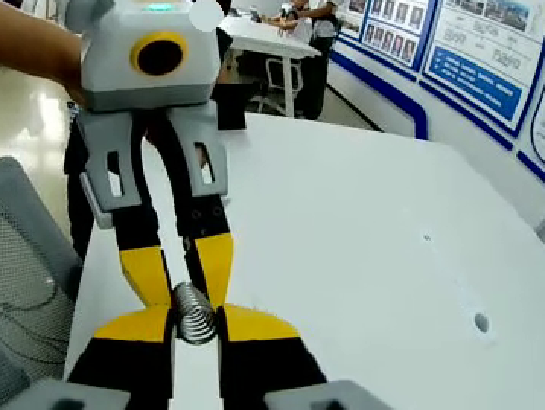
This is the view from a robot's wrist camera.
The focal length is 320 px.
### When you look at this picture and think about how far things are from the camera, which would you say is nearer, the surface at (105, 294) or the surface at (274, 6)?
The surface at (105, 294) is nearer.

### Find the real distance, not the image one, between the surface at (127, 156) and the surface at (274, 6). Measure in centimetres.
It comes to 483.7 cm.

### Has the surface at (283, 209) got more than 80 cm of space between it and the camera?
No

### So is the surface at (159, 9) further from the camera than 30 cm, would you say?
No

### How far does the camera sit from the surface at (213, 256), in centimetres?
The depth is 16.5 cm.

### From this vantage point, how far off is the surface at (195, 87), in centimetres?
16.8 cm, roughly.

